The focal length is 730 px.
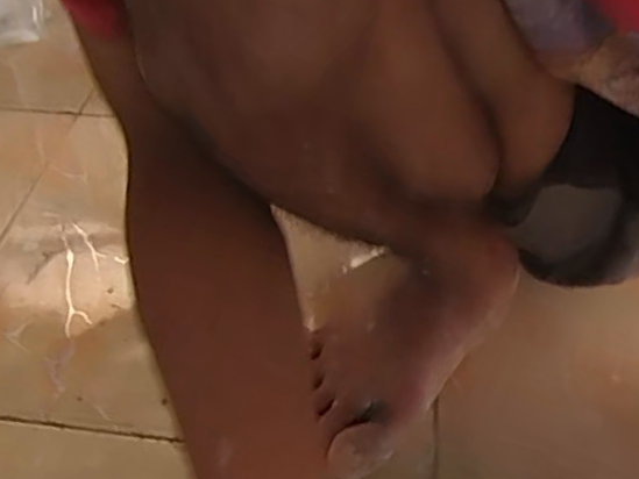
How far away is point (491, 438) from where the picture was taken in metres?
0.534

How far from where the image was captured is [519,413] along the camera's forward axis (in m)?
0.549

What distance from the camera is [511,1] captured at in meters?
0.284

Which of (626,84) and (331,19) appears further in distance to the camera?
(626,84)

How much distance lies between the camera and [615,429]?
54.2cm

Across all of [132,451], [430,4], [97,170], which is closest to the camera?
[430,4]

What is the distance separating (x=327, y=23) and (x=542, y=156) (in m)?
0.210

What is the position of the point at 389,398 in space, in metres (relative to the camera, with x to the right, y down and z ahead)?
(0.048, 0.110, 0.512)

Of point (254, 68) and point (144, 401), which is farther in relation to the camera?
point (144, 401)

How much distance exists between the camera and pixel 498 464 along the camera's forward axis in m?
0.521

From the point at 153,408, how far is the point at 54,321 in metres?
0.132

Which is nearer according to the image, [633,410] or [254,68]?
[254,68]

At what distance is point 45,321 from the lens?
595 mm

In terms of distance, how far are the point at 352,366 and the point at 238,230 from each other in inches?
7.97

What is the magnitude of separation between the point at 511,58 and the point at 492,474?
30.9 cm

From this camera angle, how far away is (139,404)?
53.2 cm

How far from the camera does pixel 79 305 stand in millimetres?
611

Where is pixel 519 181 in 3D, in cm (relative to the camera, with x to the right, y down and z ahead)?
(10.6, -3.1, 40.0)

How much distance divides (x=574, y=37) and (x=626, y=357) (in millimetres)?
358

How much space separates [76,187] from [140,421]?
290mm

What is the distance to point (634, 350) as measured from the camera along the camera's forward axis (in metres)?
0.586

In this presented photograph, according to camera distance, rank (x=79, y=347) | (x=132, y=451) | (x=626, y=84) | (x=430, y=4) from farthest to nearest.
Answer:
(x=79, y=347), (x=132, y=451), (x=626, y=84), (x=430, y=4)

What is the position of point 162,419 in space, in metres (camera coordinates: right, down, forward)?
(-0.114, 0.131, 0.524)
